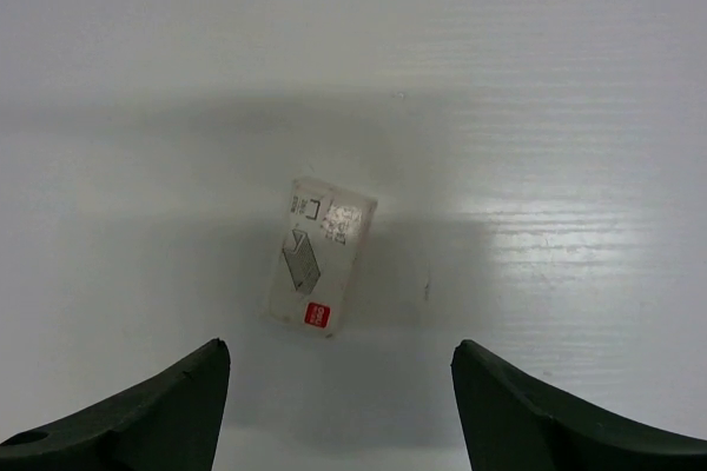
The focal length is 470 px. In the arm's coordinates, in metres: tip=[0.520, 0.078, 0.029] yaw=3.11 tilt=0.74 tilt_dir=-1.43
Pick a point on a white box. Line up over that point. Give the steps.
White box: pixel (317, 254)
Where the gripper would land: (357, 323)
Error right in the picture ≈ -0.013 m
Error up in the picture ≈ 0.029 m
Picture right, in the arm's axes = (cos(yaw), sin(yaw)) = (cos(3.11), sin(3.11)) = (-1.000, 0.032)
Picture up, in the arm's axes = (-sin(yaw), cos(yaw)) = (-0.032, -1.000)
Move = error right · picture right + error up · picture up = -0.013 · (-1.000, 0.032) + 0.029 · (-0.032, -1.000) = (0.012, -0.029) m
Goal = tip + move = (0.520, 0.078) + (0.012, -0.029) = (0.532, 0.049) m
Length of the move = √(0.012² + (-0.029)²) = 0.031 m
Lined up before the move (within 0.02 m)? 0.031 ≥ 0.02, so no
